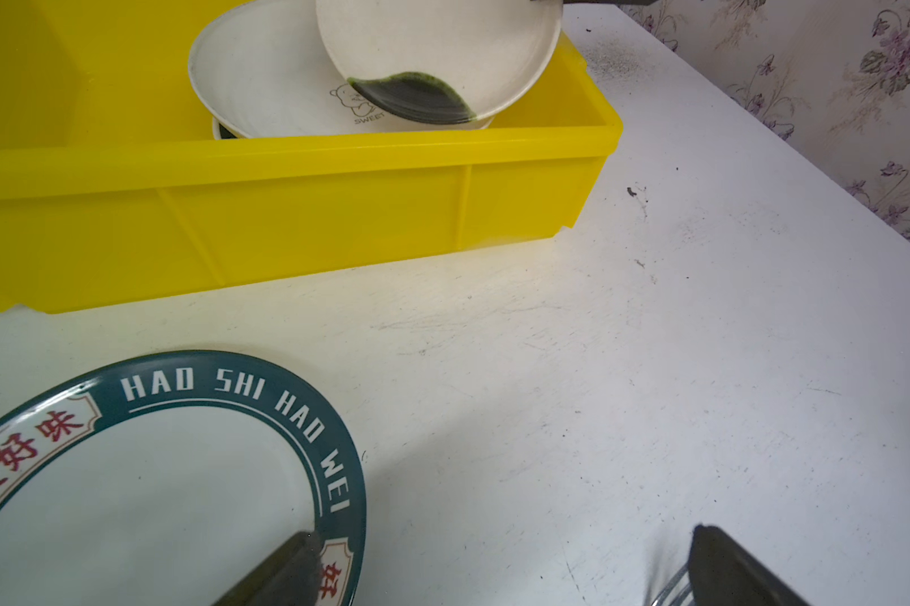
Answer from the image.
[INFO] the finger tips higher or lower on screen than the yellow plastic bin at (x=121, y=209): lower
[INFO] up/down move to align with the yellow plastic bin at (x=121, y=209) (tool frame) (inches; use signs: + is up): 2
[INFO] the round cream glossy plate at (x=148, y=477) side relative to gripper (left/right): left
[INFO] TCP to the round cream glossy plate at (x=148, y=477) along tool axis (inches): 3
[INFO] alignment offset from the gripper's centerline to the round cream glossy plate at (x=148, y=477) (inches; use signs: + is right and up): [-7, -2]
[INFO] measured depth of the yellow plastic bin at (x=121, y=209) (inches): 7
